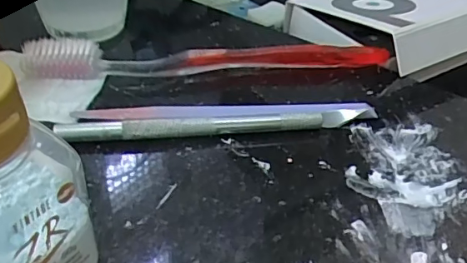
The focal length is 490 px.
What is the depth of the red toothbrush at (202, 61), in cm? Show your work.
Edge pixels: (23, 51), (385, 63)
Actual size across the line of sight ≈ 18.6 cm
Size in pixels = √((385 - 23)² + (63 - 51)²) = 362 px
Depth = focal length × actual size / size in pixels = 490 × 18.6 / 362 = 25.2 cm
